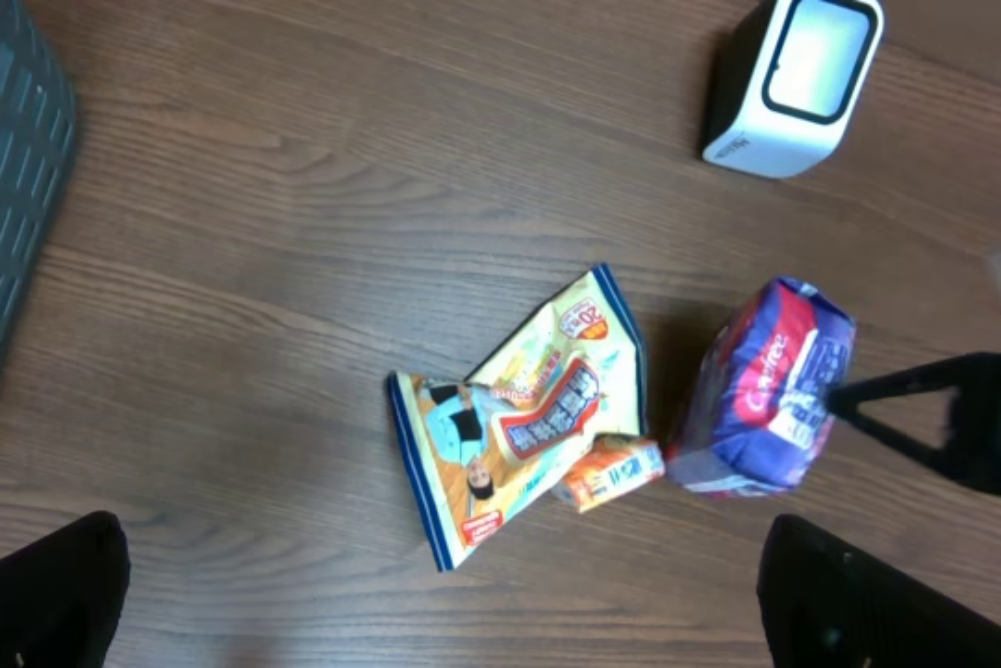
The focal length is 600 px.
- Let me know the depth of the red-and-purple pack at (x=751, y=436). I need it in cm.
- 36.3 centimetres
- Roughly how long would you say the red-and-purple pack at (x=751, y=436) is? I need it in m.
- 0.144 metres
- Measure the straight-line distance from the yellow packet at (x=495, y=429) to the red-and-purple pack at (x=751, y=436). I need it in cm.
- 16.0 centimetres
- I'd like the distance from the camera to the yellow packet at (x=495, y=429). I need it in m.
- 0.420 metres
